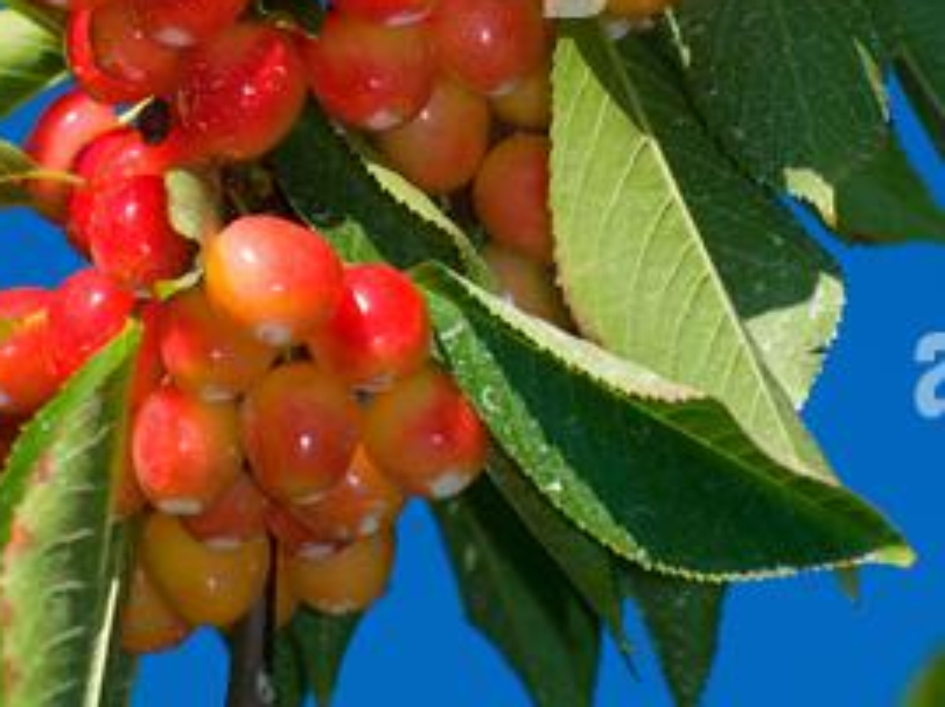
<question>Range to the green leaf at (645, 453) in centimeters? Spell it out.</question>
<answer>sixty-two centimetres</answer>
